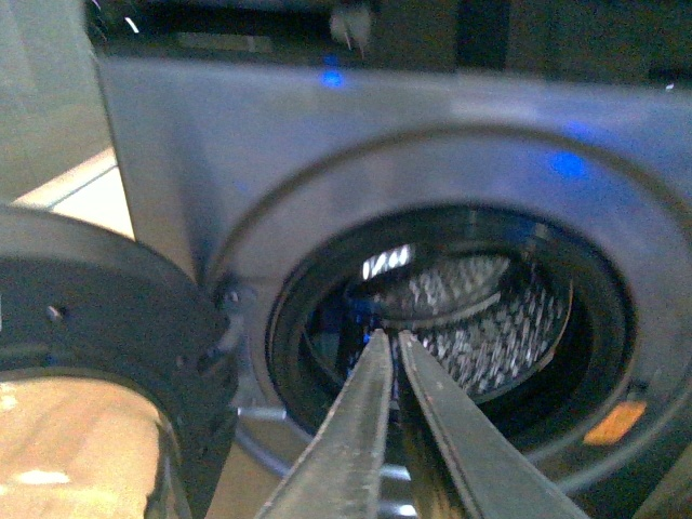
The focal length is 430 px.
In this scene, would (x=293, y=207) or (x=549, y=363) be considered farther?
(x=549, y=363)

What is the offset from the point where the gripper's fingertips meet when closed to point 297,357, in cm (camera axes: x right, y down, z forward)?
(-5.9, 7.6, 34.3)

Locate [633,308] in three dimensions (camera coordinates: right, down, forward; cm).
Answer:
(25.9, 3.9, 38.6)

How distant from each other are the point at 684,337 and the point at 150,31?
507mm

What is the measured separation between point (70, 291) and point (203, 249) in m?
0.115

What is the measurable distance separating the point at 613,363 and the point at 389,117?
336 millimetres

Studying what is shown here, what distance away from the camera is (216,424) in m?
0.413

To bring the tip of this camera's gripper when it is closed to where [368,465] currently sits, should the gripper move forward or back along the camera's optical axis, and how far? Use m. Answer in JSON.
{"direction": "back", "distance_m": 0.040}

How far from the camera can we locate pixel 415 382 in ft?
0.268

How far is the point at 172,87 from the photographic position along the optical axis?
0.953 feet

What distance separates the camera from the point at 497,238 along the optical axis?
13.81 inches

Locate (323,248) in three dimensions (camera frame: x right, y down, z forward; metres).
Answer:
(-0.018, -0.015, 0.361)

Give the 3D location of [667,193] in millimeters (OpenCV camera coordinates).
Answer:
(243, -55, 323)

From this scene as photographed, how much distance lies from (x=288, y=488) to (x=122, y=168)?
32.7 centimetres

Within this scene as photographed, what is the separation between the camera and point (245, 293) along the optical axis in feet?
1.279

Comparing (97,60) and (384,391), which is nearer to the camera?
(384,391)

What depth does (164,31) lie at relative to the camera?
0.281 meters

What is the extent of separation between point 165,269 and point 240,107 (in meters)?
0.129

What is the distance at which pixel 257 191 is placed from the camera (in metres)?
0.330

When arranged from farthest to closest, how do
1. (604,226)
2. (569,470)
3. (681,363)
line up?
(569,470) → (681,363) → (604,226)

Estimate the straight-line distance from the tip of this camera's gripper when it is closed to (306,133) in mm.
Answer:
234

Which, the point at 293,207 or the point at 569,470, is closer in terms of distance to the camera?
the point at 293,207

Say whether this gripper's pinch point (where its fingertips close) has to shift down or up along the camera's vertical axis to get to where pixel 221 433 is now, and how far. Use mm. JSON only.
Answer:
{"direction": "down", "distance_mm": 146}

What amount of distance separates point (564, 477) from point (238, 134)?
537 mm

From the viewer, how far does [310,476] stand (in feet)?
0.197

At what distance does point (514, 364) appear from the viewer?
62.3cm

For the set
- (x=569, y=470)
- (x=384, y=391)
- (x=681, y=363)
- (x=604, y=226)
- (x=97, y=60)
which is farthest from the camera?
(x=569, y=470)
